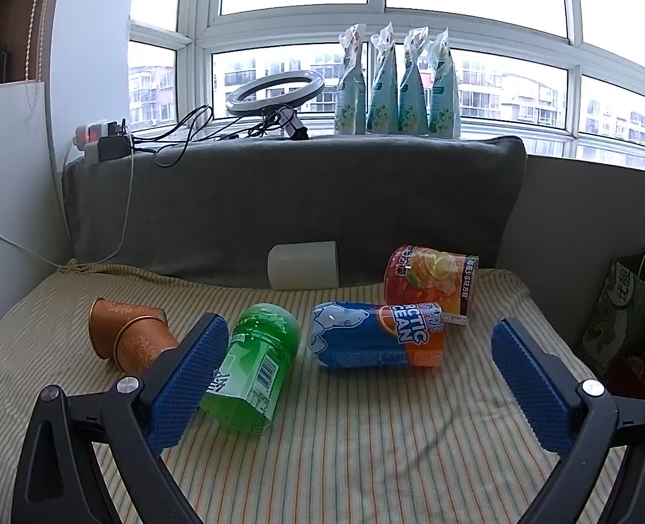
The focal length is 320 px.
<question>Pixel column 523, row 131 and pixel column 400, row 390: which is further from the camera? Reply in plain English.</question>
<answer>Between pixel column 523, row 131 and pixel column 400, row 390, the object deeper in the scene is pixel column 523, row 131.</answer>
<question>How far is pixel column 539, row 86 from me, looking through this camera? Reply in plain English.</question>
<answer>The camera sees pixel column 539, row 86 at a depth of 94.2 cm.</answer>
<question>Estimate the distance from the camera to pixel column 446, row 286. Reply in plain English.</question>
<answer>Along the camera's viewing axis, pixel column 446, row 286 is 30.7 cm out.</answer>
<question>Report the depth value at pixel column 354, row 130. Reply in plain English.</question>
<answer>By my estimate, pixel column 354, row 130 is 55.6 cm from the camera.</answer>
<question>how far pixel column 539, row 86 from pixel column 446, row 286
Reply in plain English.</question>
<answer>The direct distance between pixel column 539, row 86 and pixel column 446, row 286 works out to 122.7 cm.</answer>
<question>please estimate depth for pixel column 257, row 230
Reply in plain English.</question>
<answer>Seen from the camera, pixel column 257, row 230 lies at a depth of 46.7 cm.</answer>
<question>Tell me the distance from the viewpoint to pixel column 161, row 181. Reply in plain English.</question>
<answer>In camera coordinates, pixel column 161, row 181 has a depth of 44.7 cm.</answer>
